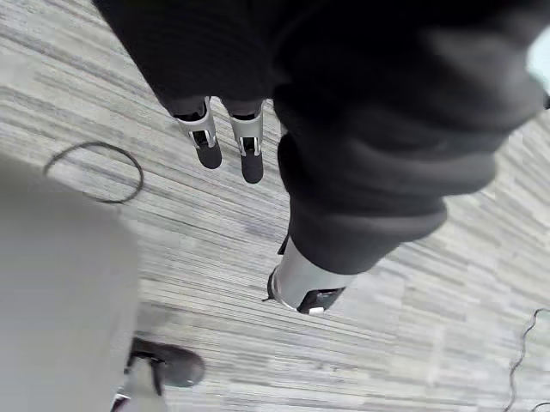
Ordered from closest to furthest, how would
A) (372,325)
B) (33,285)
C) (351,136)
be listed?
(351,136)
(33,285)
(372,325)

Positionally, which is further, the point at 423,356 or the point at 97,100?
the point at 423,356

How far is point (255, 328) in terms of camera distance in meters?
0.642

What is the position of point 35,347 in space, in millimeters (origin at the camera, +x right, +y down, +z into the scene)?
(-79, 42, 83)

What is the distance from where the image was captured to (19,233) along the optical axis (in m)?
0.086

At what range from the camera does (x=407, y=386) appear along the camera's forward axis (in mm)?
847

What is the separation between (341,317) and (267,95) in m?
0.761

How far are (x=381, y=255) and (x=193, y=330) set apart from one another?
0.587 metres

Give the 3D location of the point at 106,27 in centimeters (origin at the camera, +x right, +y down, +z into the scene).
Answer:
(-35.5, -38.5, 52.7)

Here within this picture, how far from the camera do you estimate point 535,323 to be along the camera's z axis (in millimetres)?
1173

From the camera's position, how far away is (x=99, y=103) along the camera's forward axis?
20.43 inches

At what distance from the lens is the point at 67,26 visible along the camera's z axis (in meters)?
0.500

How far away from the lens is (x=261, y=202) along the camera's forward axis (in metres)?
0.650

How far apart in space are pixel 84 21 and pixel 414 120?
721 millimetres

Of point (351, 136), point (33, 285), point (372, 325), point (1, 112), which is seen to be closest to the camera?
point (351, 136)

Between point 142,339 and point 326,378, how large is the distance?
49.4cm

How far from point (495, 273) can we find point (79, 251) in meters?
1.357

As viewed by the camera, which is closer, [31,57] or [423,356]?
[31,57]

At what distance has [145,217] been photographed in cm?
54.6

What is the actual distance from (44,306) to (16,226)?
2.8 cm

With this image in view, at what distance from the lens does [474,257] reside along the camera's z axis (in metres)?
1.002

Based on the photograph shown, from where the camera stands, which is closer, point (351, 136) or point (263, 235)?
point (351, 136)

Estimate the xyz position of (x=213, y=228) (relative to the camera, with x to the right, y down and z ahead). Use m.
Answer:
(-0.158, 0.031, 0.602)
